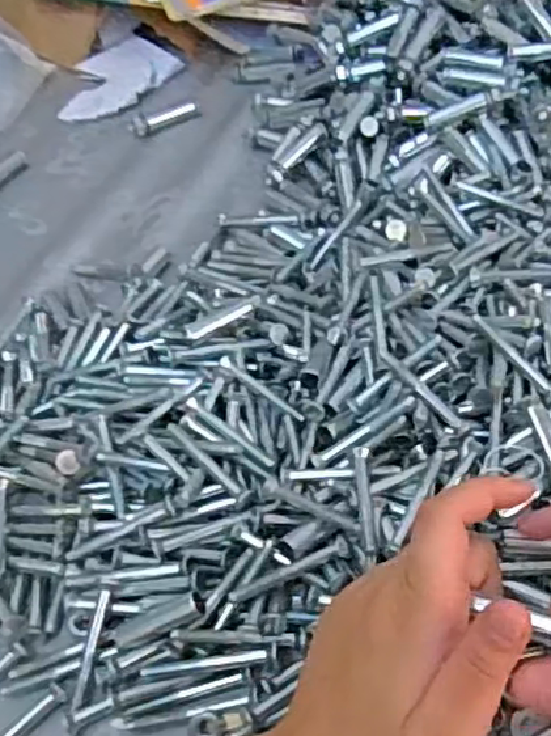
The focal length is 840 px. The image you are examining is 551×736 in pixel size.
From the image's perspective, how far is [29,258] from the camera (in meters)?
0.572

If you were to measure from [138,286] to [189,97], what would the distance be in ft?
0.731

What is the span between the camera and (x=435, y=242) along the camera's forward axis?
456 mm

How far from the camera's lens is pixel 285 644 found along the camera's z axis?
34.5cm

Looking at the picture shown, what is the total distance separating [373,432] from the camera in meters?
0.386

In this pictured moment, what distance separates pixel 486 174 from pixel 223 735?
346 millimetres

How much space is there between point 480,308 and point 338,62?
0.884ft

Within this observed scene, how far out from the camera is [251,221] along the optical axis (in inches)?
21.79

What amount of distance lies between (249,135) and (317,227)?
0.421 feet

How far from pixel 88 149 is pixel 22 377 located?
0.778ft

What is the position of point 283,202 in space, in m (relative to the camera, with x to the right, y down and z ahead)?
(0.009, -0.105, 0.564)

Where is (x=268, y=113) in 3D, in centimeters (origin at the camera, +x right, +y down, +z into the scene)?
(0.0, -17.9, 63.0)

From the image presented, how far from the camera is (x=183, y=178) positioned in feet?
2.009

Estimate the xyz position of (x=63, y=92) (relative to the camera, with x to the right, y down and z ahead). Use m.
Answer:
(-0.155, -0.206, 0.697)

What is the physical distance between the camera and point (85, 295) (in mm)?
531

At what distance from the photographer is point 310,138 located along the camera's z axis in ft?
1.910

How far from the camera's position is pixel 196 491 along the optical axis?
1.288ft

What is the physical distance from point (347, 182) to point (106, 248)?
0.525 feet
